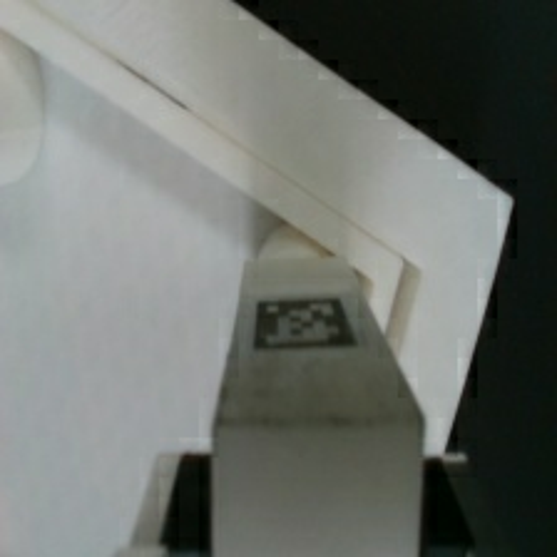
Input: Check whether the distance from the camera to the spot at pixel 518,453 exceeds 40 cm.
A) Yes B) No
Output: B)
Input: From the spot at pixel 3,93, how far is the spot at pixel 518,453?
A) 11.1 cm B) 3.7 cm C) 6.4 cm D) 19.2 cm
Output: D)
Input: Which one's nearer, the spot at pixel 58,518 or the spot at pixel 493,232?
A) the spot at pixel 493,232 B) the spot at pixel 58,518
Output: A)
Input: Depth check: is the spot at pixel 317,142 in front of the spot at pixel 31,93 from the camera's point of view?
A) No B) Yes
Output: B)
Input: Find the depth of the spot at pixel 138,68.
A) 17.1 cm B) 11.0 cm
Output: B)
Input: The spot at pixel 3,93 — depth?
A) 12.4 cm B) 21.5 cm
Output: A)
